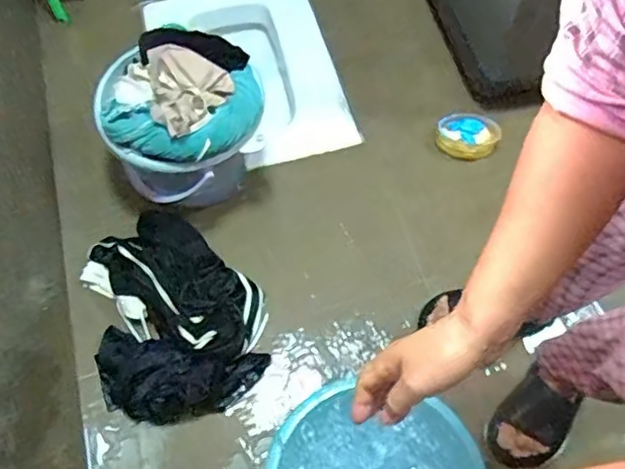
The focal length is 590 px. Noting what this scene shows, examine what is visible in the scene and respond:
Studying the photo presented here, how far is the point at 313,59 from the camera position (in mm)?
1506

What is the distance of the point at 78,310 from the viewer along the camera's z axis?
1.178m

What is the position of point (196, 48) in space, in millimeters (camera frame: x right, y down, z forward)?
(-204, -329, 1048)

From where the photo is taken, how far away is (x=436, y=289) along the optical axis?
3.879 ft

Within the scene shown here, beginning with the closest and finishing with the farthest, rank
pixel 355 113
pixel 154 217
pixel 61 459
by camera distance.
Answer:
pixel 61 459, pixel 154 217, pixel 355 113

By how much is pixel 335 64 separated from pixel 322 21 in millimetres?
155

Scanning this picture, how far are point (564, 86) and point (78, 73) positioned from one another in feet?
4.735

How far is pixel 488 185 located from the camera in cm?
125.5

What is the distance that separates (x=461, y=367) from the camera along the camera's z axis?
0.442 meters

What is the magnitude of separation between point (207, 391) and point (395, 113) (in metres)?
0.733

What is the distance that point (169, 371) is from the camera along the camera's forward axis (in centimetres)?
103.9

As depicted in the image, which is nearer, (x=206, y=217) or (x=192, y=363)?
(x=192, y=363)

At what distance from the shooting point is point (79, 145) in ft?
4.508

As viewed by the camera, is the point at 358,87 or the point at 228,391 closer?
the point at 228,391

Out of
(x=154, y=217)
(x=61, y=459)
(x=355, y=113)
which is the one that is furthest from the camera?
(x=355, y=113)

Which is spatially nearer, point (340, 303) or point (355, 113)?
point (340, 303)

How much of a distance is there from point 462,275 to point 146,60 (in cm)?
71.9

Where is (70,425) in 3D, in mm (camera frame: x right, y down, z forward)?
(-441, 347, 1081)

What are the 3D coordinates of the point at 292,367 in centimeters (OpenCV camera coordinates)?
(-3.9, 25.5, 114.3)

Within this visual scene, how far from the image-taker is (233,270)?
3.857 ft

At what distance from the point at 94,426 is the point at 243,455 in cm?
28.4

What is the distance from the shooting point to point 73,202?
134.4 centimetres

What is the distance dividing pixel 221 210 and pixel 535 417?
72.2 cm
